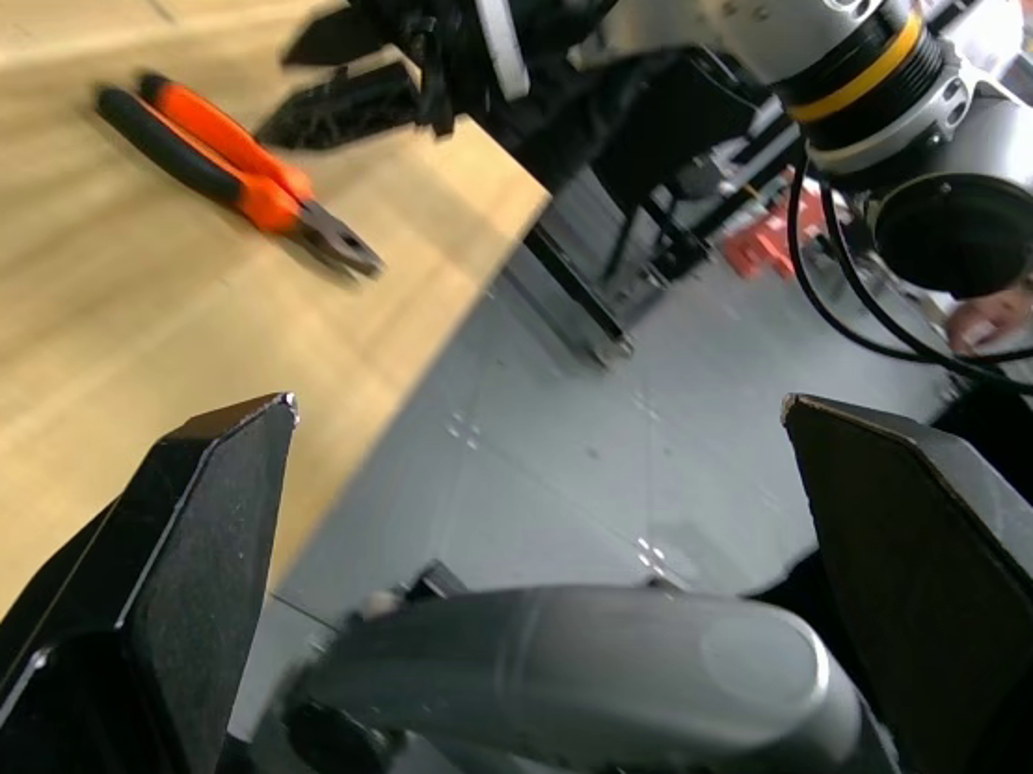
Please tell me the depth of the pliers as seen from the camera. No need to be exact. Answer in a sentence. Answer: It's 0.37 metres away.
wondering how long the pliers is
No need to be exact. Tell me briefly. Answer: Best guess, 0.15 metres.
